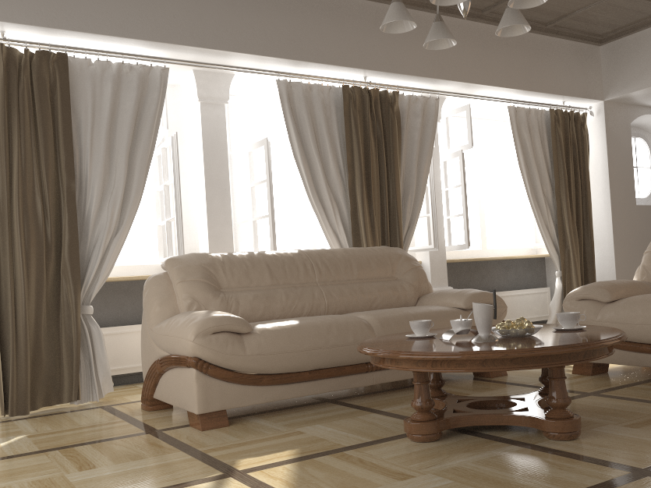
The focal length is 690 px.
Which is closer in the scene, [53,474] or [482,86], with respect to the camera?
[53,474]

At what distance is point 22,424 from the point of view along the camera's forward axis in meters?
3.83

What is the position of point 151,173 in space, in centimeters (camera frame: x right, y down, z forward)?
(-138, -56, 559)

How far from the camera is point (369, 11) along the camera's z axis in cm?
549

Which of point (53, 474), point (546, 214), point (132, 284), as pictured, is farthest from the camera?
point (546, 214)

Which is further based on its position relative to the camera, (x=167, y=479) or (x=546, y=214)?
(x=546, y=214)

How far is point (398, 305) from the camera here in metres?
4.58

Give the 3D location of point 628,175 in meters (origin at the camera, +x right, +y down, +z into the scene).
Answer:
(3.13, -0.71, 7.04)

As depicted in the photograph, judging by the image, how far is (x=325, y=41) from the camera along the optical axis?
5.26m

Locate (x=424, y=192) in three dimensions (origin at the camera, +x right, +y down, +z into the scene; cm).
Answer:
(84, -44, 587)

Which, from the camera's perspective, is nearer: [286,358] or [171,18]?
[286,358]

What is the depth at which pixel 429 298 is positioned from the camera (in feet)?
15.0

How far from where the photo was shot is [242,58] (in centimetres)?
502

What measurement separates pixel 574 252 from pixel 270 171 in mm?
3137

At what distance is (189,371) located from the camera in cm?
340

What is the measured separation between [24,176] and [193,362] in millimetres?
1757

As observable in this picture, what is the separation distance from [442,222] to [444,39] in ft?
10.2

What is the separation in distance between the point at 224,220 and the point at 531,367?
3244 millimetres

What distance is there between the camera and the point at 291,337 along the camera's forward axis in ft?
11.7

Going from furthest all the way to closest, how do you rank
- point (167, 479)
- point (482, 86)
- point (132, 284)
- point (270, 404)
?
1. point (482, 86)
2. point (132, 284)
3. point (270, 404)
4. point (167, 479)

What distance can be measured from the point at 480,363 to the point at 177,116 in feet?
12.4

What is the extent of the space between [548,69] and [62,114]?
4.39m

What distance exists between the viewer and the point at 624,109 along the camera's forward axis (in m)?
7.07
